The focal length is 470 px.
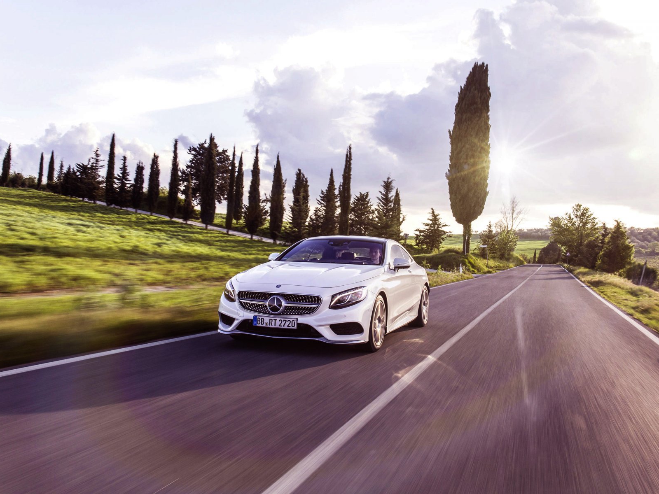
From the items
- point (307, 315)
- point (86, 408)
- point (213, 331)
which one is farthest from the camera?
point (213, 331)

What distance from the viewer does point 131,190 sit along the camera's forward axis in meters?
69.8

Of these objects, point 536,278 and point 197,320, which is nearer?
point 197,320

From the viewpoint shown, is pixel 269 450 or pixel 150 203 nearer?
pixel 269 450

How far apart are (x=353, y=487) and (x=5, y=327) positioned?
5.25 m

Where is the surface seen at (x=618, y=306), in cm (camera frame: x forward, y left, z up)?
(1482, -945, -193)

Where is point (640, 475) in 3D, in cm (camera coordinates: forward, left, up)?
(270, -185, -136)

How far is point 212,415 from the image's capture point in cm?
349

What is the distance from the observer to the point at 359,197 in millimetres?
61442

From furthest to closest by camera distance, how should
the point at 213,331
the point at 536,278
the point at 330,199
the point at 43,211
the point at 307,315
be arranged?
the point at 330,199, the point at 43,211, the point at 536,278, the point at 213,331, the point at 307,315

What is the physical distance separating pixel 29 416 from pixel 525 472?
10.9ft

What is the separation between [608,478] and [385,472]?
1305 millimetres

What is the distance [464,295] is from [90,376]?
12.4 meters

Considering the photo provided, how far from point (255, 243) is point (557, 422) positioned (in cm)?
4670

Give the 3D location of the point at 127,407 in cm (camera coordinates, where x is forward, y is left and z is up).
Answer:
(363, 153, -122)

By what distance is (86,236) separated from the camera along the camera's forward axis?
106ft

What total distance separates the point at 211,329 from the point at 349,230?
167ft

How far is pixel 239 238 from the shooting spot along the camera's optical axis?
51423 mm

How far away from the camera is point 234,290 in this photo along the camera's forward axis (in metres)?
5.73

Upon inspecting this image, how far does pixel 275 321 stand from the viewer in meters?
5.34

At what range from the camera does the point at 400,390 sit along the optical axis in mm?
4297

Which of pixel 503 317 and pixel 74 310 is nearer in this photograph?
pixel 74 310

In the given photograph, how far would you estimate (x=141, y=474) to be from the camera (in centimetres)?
255
